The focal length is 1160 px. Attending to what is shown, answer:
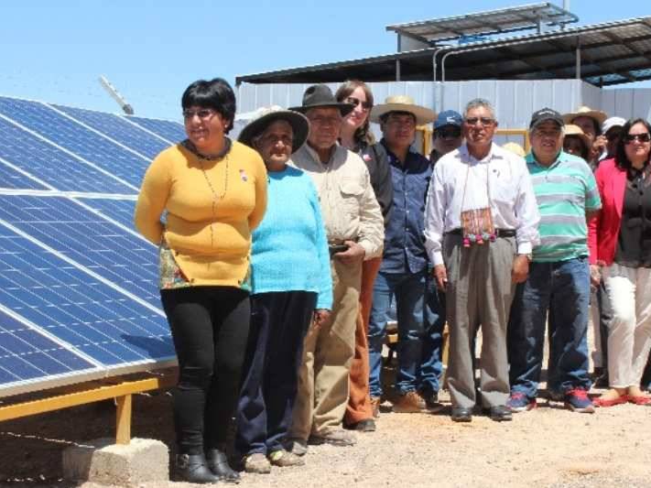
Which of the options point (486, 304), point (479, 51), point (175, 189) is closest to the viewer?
point (175, 189)

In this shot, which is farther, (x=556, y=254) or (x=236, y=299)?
(x=556, y=254)

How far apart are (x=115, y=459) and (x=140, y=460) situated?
11 cm

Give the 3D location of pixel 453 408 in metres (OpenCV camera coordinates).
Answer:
(0.81, 1.04, 7.30)

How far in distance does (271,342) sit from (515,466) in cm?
143

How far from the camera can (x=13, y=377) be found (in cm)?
473

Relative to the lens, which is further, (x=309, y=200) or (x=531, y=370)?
(x=531, y=370)

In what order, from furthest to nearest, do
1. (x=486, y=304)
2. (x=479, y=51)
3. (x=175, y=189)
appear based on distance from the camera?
(x=479, y=51)
(x=486, y=304)
(x=175, y=189)

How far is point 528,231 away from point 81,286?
112 inches

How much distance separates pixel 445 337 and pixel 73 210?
9.97ft

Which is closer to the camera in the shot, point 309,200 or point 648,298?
point 309,200

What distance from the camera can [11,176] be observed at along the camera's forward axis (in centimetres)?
688

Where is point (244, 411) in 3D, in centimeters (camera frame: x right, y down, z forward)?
(-40, 82, 571)

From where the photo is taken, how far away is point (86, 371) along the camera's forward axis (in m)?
5.06

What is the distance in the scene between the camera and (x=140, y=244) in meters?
6.65

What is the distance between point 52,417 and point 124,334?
89.3 inches

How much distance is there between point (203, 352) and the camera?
17.4 ft

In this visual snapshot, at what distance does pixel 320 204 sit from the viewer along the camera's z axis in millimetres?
6348

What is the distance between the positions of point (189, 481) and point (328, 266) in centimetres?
132

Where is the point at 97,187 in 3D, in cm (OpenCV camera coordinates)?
(-144, -36, 735)

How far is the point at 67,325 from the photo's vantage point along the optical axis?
5352 millimetres

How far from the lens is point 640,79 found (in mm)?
27840

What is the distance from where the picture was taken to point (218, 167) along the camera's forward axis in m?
5.34
